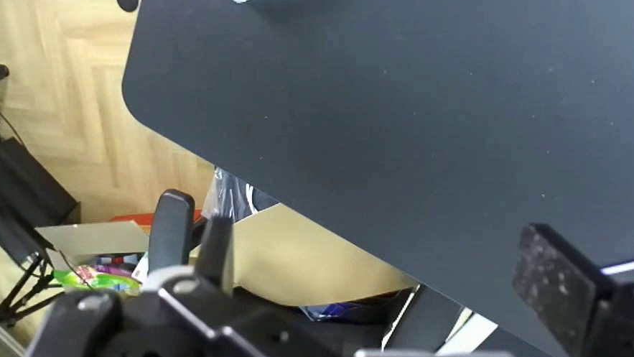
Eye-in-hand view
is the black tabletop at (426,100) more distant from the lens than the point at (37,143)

nope

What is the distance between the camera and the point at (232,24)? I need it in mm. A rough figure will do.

712 mm

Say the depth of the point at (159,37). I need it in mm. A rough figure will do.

756 mm

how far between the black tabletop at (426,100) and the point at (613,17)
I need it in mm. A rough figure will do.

212 mm

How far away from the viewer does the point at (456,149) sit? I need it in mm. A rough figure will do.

699 mm

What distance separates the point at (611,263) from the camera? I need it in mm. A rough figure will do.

705 mm

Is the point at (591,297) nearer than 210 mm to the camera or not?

yep

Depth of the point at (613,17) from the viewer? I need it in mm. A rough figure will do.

584 mm

